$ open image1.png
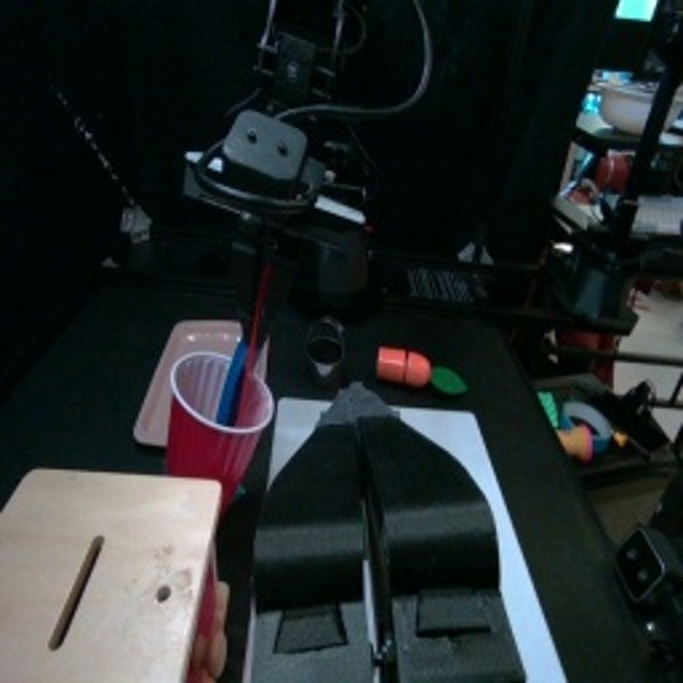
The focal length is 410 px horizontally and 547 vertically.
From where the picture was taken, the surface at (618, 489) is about 78 cm away.
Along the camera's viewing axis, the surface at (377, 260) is 97 cm out.
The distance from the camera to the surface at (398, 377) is 65 cm.
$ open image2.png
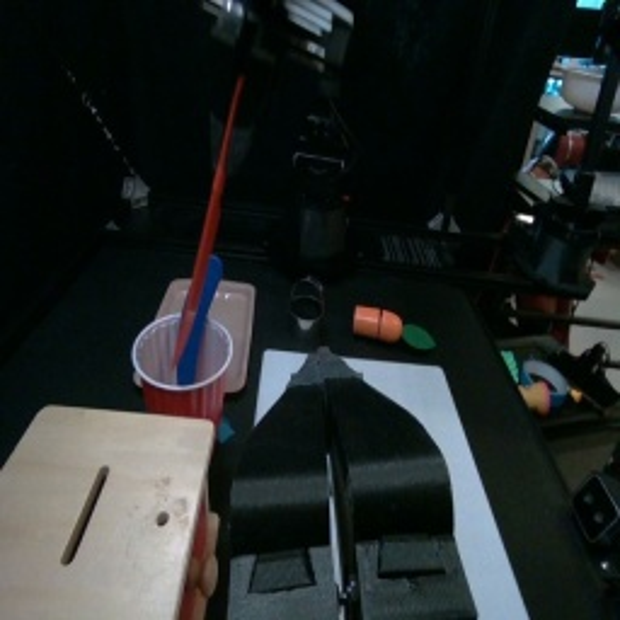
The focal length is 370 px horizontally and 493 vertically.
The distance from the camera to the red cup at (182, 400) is 36 cm.
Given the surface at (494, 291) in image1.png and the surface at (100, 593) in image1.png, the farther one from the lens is the surface at (494, 291) in image1.png.
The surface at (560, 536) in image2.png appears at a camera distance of 43 cm.
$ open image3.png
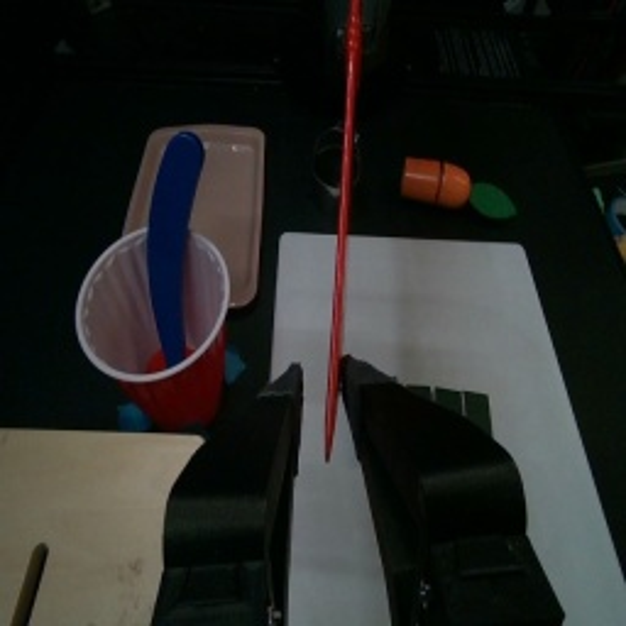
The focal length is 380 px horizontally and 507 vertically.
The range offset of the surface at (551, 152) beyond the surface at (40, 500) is 36 cm.
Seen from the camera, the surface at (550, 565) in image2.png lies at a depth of 41 cm.
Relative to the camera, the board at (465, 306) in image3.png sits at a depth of 43 cm.
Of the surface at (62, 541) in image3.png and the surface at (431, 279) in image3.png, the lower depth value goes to the surface at (62, 541) in image3.png.
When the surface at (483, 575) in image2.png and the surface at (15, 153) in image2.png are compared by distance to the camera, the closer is the surface at (483, 575) in image2.png.
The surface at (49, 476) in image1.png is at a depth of 31 cm.
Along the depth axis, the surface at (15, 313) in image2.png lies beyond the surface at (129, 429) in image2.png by 29 cm.
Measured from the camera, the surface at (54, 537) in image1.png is 28 cm away.
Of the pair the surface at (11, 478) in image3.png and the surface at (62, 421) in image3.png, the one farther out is the surface at (62, 421) in image3.png.
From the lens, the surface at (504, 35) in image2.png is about 85 cm away.
